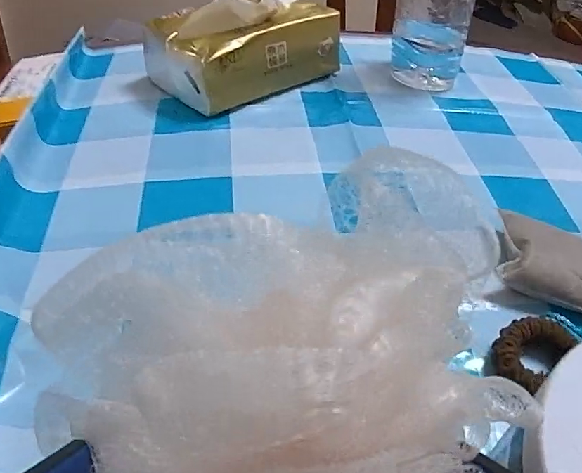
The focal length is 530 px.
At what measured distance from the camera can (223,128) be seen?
1.177 ft

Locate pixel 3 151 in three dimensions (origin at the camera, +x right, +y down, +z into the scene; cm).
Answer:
(-17.2, -5.7, 28.1)

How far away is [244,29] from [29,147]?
172mm

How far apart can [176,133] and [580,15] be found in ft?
11.610

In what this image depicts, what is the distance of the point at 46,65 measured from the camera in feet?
1.298

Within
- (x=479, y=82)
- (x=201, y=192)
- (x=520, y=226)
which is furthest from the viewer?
(x=479, y=82)

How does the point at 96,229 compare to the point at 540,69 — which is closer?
the point at 96,229

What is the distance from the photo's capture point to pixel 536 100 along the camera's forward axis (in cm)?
43.1

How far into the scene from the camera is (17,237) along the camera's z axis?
26.9 cm

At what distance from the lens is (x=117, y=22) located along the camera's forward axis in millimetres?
1774

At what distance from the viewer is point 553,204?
12.50 inches

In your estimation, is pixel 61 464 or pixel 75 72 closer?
pixel 61 464

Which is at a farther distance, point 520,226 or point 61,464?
point 520,226

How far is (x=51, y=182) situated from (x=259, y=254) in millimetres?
218

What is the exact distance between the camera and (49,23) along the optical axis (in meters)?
1.745

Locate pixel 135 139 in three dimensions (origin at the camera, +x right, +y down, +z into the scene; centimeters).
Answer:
(-10.6, -6.9, 35.0)

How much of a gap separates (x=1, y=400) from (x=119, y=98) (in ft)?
0.882

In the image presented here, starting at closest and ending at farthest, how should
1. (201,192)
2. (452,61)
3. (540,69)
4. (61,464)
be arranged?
(61,464) → (201,192) → (452,61) → (540,69)

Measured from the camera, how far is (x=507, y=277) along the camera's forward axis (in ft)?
0.803

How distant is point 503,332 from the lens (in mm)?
224

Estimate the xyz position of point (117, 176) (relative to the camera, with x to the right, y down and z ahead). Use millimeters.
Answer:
(-108, -40, 317)

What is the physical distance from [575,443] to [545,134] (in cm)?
32.5

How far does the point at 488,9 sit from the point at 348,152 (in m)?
3.397
